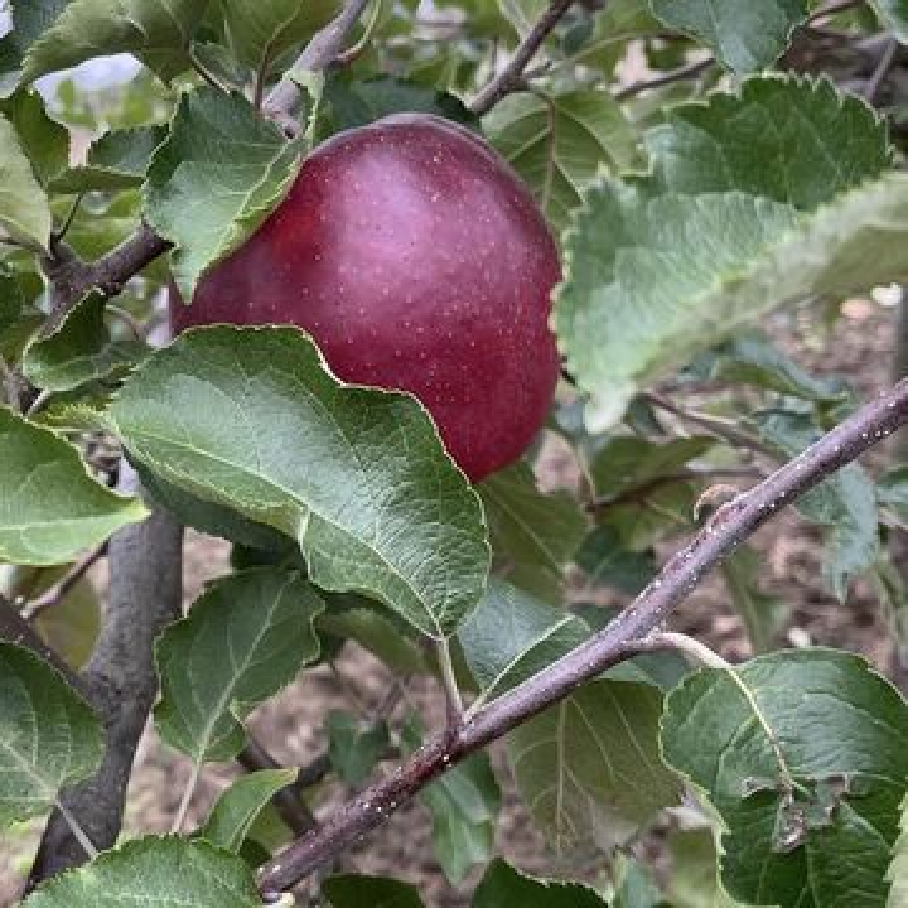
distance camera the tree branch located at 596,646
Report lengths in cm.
Close to 44.8 cm.
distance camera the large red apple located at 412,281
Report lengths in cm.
Close to 49.9 cm.
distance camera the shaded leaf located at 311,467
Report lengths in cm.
Close to 45.8 cm.
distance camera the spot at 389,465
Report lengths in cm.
Close to 45.6 cm.
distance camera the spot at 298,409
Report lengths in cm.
Close to 45.9 cm.
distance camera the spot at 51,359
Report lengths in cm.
Close to 50.1 cm.
